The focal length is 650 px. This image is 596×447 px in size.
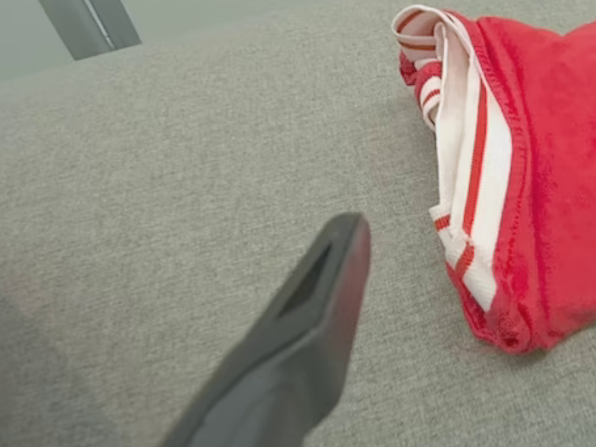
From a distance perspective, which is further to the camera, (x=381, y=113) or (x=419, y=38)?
(x=381, y=113)

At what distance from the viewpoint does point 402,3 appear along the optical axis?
392 mm

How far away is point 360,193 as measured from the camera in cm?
25.3

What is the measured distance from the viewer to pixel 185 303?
9.37 inches

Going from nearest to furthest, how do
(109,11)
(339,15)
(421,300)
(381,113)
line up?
(421,300) < (381,113) < (339,15) < (109,11)

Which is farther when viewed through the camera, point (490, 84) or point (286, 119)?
point (286, 119)

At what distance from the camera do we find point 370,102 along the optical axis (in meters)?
0.301

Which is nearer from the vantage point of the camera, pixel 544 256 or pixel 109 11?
pixel 544 256

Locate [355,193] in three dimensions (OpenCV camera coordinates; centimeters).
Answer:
(2.2, -1.2, 25.4)

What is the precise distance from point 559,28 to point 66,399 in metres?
0.271

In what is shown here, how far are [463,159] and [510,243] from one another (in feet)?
0.111

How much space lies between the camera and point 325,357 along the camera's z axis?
8.7 centimetres

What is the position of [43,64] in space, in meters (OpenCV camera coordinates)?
(-0.268, -0.173, 0.775)

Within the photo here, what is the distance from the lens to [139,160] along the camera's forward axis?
1.029ft

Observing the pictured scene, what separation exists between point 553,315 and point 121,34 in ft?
2.261

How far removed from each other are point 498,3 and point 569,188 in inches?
8.11

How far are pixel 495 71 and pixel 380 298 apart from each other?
0.096 meters

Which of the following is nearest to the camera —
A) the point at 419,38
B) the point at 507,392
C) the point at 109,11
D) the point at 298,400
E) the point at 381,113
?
the point at 298,400

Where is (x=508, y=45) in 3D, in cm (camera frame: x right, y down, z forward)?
(8.1, -7.0, 24.0)

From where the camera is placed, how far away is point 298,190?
0.265 meters

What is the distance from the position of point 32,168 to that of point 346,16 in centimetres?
18.8

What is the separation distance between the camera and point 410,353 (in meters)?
0.195

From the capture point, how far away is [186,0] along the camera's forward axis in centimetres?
74.7
